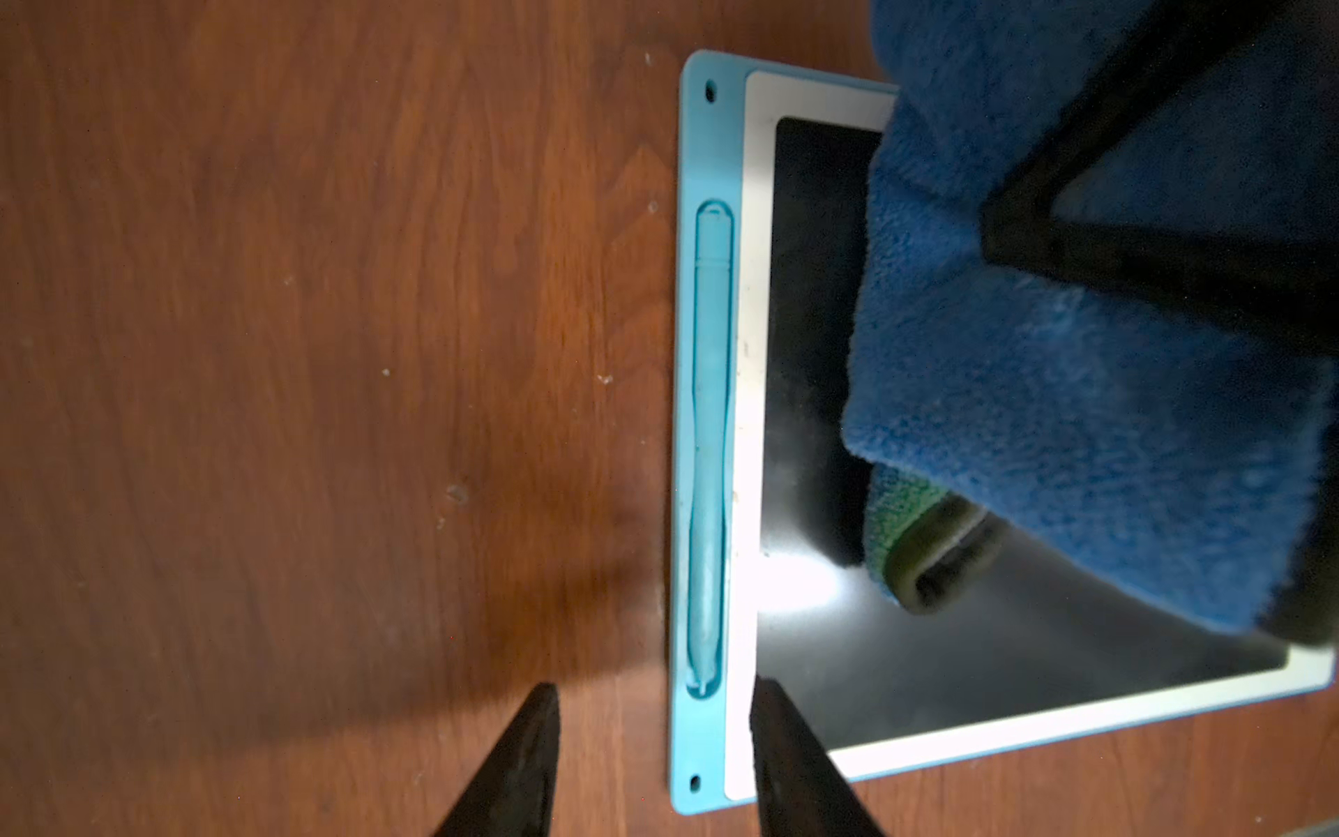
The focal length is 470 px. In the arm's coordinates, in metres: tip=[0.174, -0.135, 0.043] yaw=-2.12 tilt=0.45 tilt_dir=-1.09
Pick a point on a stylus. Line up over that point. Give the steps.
Stylus: pixel (713, 216)
Spot straight below the gripper: (630, 620)
Offset right in the image: about 0.022 m
Offset up in the image: about 0.099 m
Image right, in the arm's axes = (cos(yaw), sin(yaw)) = (cos(-2.12), sin(-2.12)) = (-0.522, -0.853)
Image up, in the arm's axes = (-sin(yaw), cos(yaw)) = (0.853, -0.522)
Move = offset right * image right + offset up * image up = 0.022 * (-0.522, -0.853) + 0.099 * (0.853, -0.522) = (0.073, -0.070) m
New position = tip + move = (0.174, -0.135) + (0.073, -0.070) = (0.247, -0.205) m
Length of the move = sqrt(0.073^2 + (-0.070)^2) = 0.101 m
Already lined up (within 0.02 m)? 0.101 >= 0.02, so no
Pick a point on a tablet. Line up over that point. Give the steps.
Tablet: pixel (1048, 658)
Spot straight below the gripper: (630, 620)
Offset right in the image: about 0.144 m
Offset up in the image: about -0.028 m
Image right, in the arm's axes = (cos(yaw), sin(yaw)) = (cos(-2.12), sin(-2.12)) = (-0.522, -0.853)
Image up, in the arm's axes = (-sin(yaw), cos(yaw)) = (0.853, -0.522)
Move = offset right * image right + offset up * image up = 0.144 * (-0.522, -0.853) + (-0.028) * (0.853, -0.522) = (-0.099, -0.108) m
New position = tip + move = (0.174, -0.135) + (-0.099, -0.108) = (0.075, -0.243) m
Length of the move = sqrt((-0.099)^2 + (-0.108)^2) = 0.147 m
Already lined up (within 0.02 m)? 0.147 >= 0.02, so no
